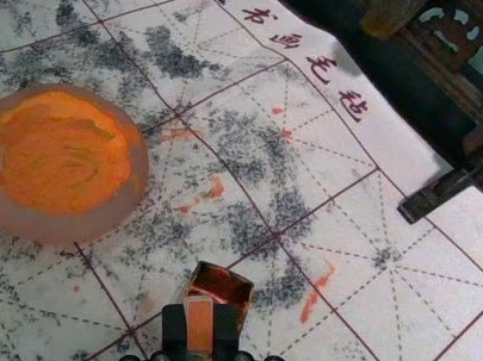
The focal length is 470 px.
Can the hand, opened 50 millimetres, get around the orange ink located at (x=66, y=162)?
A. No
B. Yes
A. No
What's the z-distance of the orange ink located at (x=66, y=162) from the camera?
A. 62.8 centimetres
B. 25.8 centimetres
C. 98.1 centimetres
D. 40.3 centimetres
B. 25.8 centimetres
